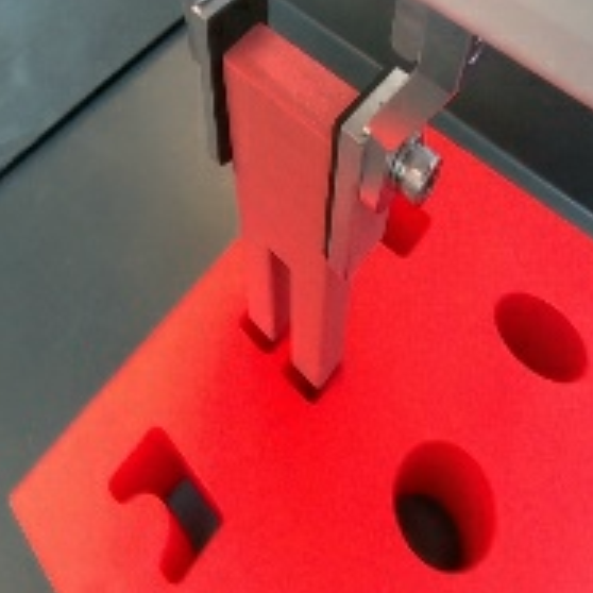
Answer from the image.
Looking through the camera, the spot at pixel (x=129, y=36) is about 0.366 meters away.
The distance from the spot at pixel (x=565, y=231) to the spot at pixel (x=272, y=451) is 0.149 meters.
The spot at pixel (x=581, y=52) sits 0.067 meters from the camera.
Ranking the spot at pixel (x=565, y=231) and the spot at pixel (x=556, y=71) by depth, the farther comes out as the spot at pixel (x=565, y=231).
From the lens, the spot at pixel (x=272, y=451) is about 0.190 meters away.
